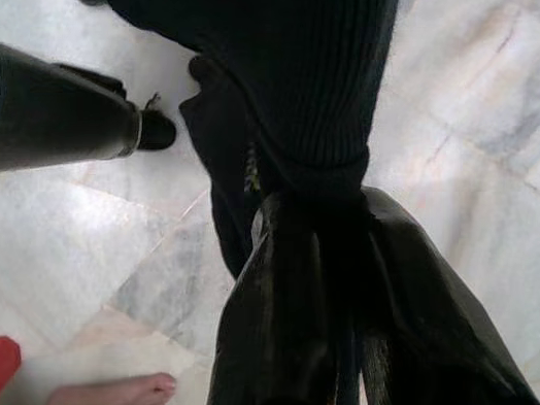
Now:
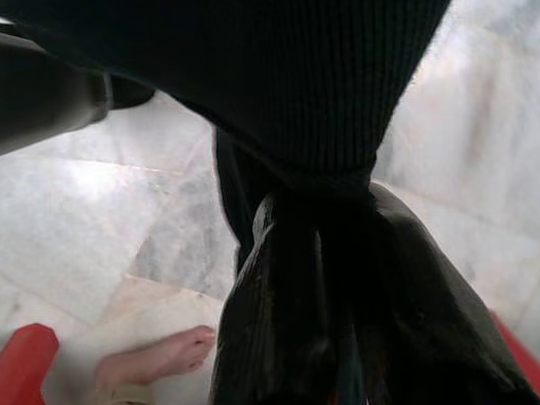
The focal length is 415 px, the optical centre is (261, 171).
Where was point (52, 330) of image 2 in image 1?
[18, 346]
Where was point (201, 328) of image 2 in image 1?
[163, 375]
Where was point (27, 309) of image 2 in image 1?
[1, 320]
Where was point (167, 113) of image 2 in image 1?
[179, 163]
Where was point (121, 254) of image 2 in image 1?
[105, 284]
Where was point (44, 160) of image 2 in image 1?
[59, 181]
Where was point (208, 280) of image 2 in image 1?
[181, 328]
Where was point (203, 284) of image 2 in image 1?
[175, 331]
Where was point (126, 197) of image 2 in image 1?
[123, 231]
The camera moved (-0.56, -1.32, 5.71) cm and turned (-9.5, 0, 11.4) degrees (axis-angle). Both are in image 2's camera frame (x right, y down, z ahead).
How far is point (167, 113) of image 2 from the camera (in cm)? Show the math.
In image 1: (179, 163)
Lens distortion: small
Without the rotation = (179, 163) rotated by (9.5, 0, -11.4) degrees = (171, 111)
Disparity in x = 171 - 167 = 4 px, too small to triangulate
Depth: about 66.9 cm
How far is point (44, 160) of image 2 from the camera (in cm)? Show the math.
In image 1: (59, 181)
Lens distortion: small
Without the rotation = (59, 181) rotated by (9.5, 0, -11.4) degrees = (58, 152)
Disparity in x = 58 - 44 = 14 px
Pixels from centre = 58 - 261 = -203 px
Depth = (focal length * move right - pixels from centre * move ahead) / disparity = (415 * (-0.56) - (-203) * 5.71) / 14 = (-232.4 - (-1159.13)) / 14 = 926.73 / 14 = 66.2 cm
